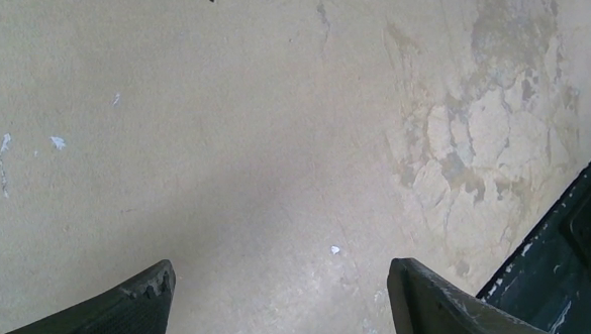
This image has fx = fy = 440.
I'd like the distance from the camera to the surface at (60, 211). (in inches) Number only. 8.4
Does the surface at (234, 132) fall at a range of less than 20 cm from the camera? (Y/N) N.
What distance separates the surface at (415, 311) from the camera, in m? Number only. 0.128
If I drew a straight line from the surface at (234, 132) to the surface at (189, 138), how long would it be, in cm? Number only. 2.7
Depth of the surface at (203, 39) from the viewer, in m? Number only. 0.266
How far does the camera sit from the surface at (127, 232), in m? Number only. 0.224
